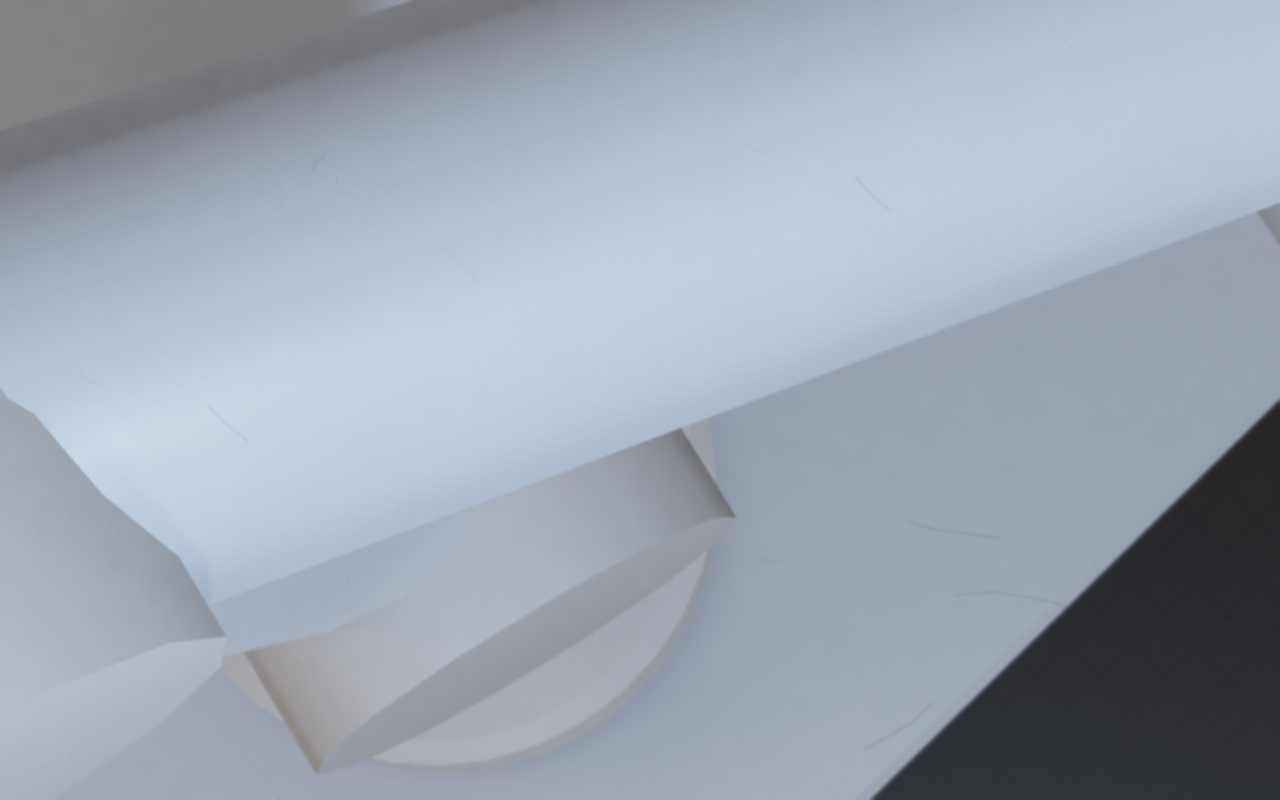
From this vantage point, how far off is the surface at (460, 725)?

The z-distance from the camera to the surface at (460, 725) is 64.9 centimeters.

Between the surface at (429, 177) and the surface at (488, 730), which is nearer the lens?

Looking at the surface at (488, 730) and the surface at (429, 177), the camera sits closer to the surface at (429, 177).

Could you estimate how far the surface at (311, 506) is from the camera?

The z-distance from the camera to the surface at (311, 506) is 40.7 centimeters.

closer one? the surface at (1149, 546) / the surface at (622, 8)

The nearer to the camera, of the surface at (1149, 546) and the surface at (622, 8), is the surface at (622, 8).

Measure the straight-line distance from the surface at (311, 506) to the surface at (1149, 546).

The direct distance between the surface at (311, 506) and the surface at (1149, 546) works out to 103.7 centimeters.

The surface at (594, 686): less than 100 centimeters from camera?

yep

